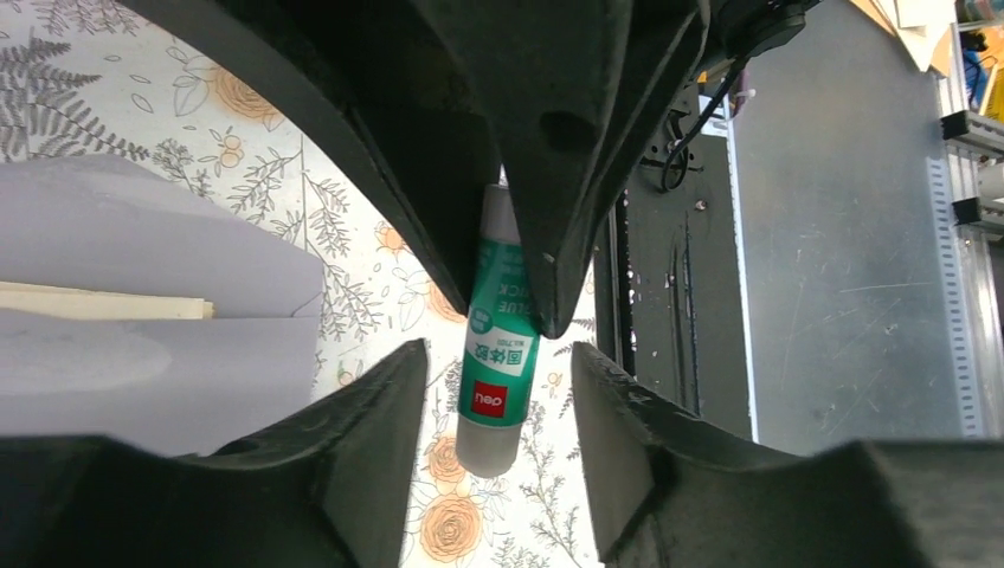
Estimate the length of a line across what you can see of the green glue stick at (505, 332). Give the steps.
Actual size ≈ 1.8 cm
Endpoints: (468, 328), (539, 337)
Apparent size = √((539 − 468)² + (337 − 328)²) = 72 px
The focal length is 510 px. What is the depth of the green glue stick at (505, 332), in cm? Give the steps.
Distance = focal length × actual size / apparent size = 510 × 1.8 / 72 = 12.8 cm
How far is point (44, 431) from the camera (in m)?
0.237
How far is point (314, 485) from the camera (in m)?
0.062
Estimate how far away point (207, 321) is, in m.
0.271
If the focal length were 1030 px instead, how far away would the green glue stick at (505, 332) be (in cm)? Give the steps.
Distance = focal length × actual size / apparent size = 1030 × 1.8 / 72 = 25.8 cm
